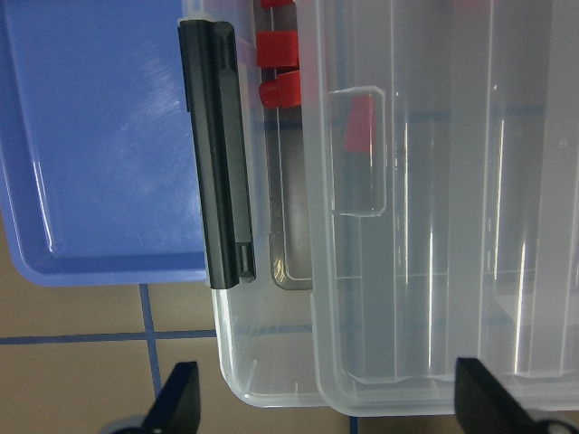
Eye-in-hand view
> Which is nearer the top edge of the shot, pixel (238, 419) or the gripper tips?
the gripper tips
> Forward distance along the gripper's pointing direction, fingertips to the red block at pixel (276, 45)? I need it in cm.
24.8 centimeters
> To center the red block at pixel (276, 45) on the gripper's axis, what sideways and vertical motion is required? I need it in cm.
2.9 centimeters left, then 19.0 centimeters up
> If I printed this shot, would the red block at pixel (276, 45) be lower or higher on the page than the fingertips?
higher
